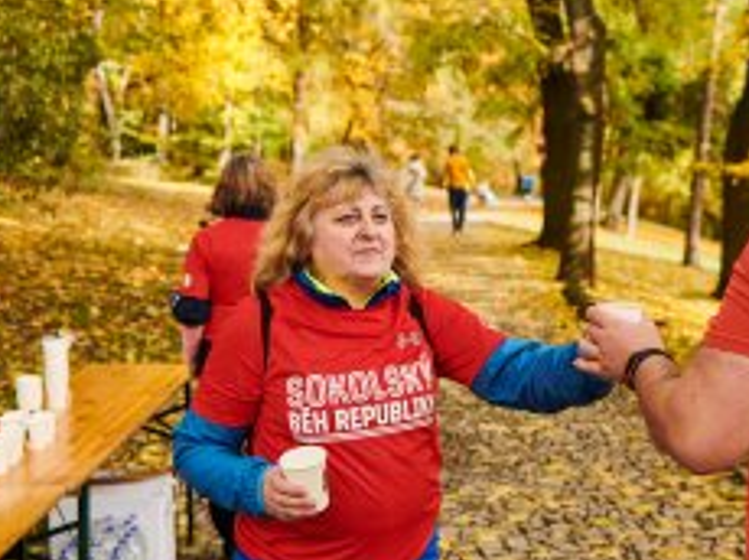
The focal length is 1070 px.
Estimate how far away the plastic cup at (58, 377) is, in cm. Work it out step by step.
Edges: (57, 332), (54, 412)
True size ≈ 35.7 cm
Size in the image = √((57 − 54)² + (412 − 332)²) = 80 px
Depth = focal length × true size / size in the image = 1070 × 35.7 / 80 = 477.5 cm
